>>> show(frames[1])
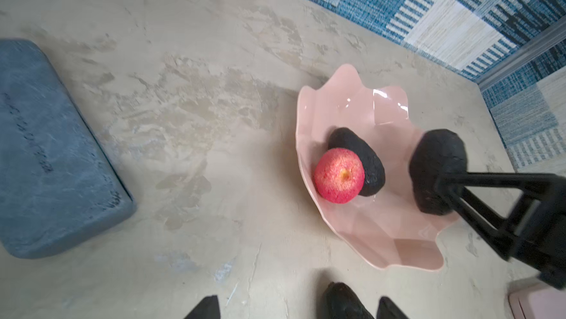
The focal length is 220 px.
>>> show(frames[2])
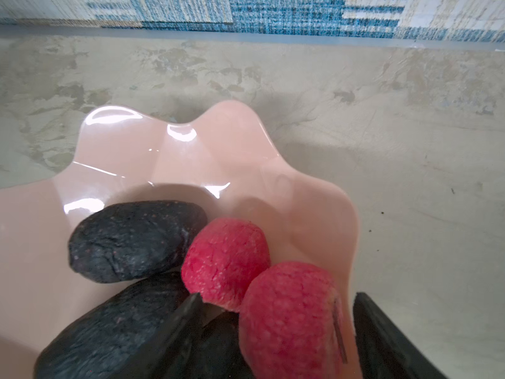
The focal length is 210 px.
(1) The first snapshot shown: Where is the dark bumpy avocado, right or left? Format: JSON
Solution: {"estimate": "right"}
